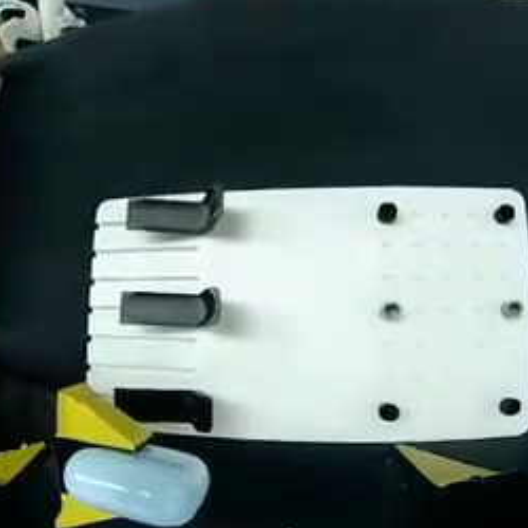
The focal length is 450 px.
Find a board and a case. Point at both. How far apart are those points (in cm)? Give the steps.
Board: pixel (317, 311), depth ≈ 26.7 cm
Case: pixel (134, 486), depth ≈ 14.6 cm
Gap across the image ≈ 10.6 cm
Depth gap = 26.7 - 14.6 = 12.1 cm
Distance = √(gap across the image² + depth gap²) = √(10.6² + 12.1²) = 16.1 cm
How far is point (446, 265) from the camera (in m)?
0.251
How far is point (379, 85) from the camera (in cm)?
28.4
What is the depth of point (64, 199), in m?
0.334
